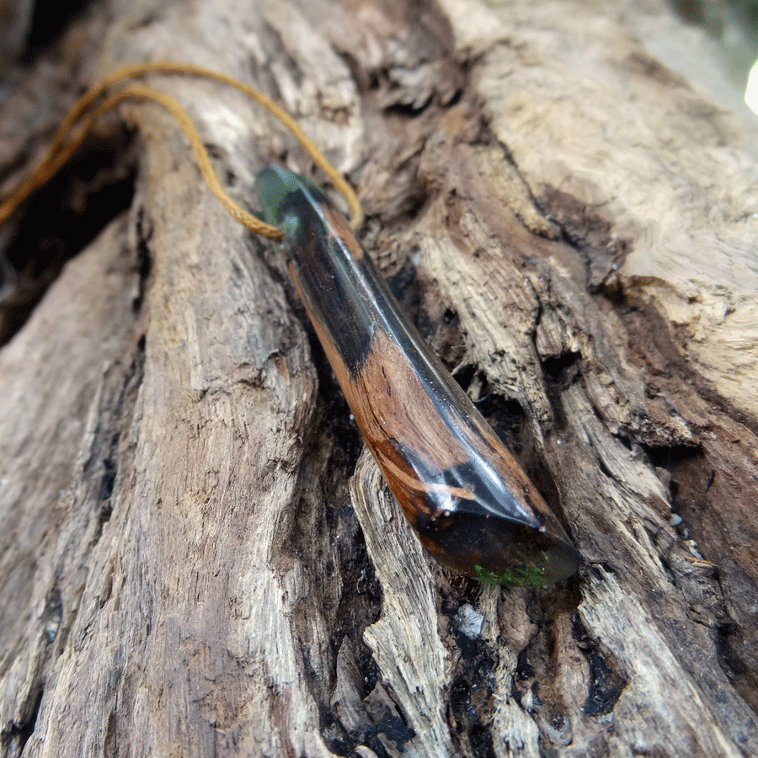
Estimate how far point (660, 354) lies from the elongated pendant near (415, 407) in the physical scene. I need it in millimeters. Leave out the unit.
29
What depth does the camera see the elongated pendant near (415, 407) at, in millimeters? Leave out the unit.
77
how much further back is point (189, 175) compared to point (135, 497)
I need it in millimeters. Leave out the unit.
24
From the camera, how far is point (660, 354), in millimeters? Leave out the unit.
86
